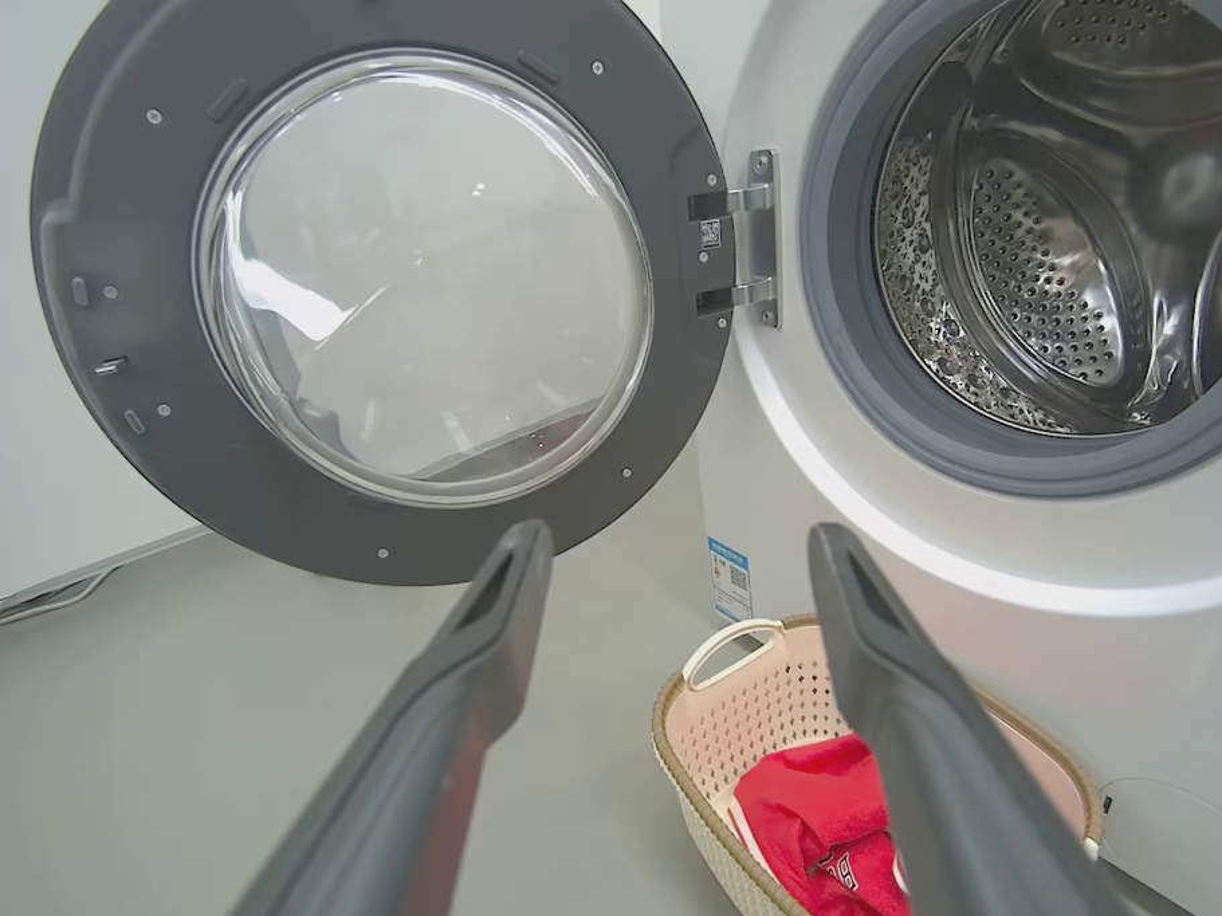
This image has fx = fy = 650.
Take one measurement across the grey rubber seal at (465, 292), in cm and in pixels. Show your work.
Real span ≈ 43.7 cm
Endpoints: (40, 292), (700, 292)
Apparent span = 700 - 40 = 660 px
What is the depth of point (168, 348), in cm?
41.4
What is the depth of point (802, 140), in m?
0.49
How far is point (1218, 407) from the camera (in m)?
0.35
